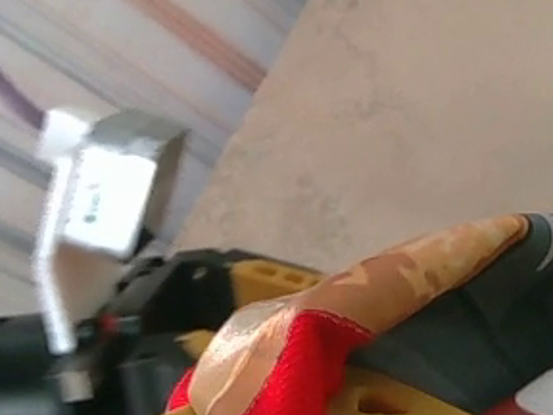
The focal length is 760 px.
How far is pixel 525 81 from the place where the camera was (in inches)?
22.47

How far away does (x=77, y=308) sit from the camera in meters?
0.25

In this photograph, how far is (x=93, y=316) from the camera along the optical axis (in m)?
0.26

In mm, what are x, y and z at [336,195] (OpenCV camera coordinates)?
(54, -12, 676)

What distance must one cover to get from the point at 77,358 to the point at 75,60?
2.033 ft

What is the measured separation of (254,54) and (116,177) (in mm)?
709

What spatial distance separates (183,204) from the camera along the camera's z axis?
909mm

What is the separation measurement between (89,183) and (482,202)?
377 mm

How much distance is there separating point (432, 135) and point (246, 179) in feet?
0.78

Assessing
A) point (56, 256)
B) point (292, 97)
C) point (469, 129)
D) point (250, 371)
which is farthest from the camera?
point (292, 97)

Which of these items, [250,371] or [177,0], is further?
[177,0]

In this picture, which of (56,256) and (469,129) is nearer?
(56,256)

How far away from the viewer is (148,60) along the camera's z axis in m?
0.85

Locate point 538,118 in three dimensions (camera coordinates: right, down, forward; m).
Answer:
(0.194, -0.066, 0.546)

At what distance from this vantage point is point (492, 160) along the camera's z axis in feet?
1.84

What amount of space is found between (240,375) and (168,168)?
174 millimetres

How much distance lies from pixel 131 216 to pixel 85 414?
0.06m

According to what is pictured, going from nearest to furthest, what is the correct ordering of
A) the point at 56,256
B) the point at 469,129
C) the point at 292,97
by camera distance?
the point at 56,256 < the point at 469,129 < the point at 292,97

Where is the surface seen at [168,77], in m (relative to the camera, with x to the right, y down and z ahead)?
(-0.125, -0.150, 0.868)

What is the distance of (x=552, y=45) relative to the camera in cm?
56.7

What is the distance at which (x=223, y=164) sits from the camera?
84.0cm

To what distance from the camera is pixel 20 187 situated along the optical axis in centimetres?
80.5
